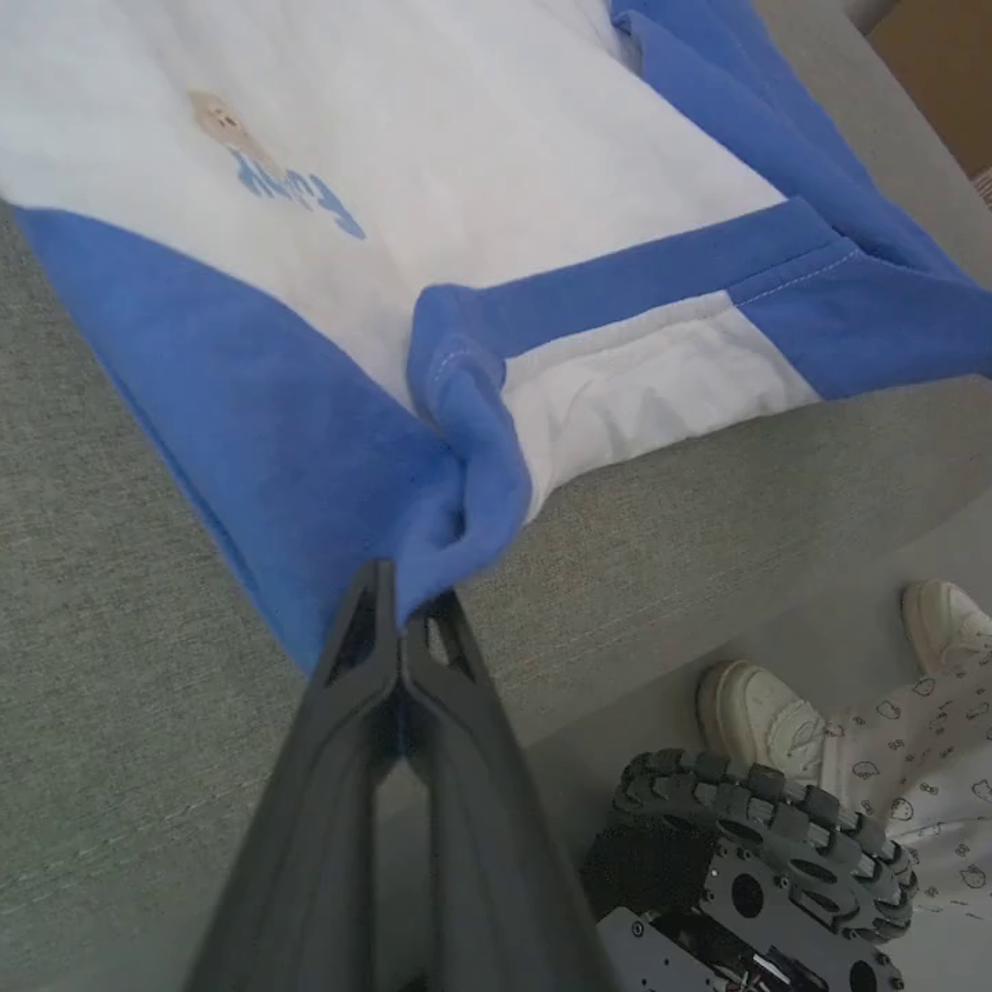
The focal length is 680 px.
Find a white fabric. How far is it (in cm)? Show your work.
Pixel: (610, 391)
Edges: (618, 321), (668, 443)
Span in pixels = sqrt((668 - 618)^2 + (443 - 321)^2) = 132 px
Actual span: about 4.3 cm
Depth = focal length * actual span / span in pixels = 680 * 4.3 / 132 = 22.2 cm
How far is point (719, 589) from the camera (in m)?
0.26
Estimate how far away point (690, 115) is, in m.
0.26
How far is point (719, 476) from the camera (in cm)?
27.9
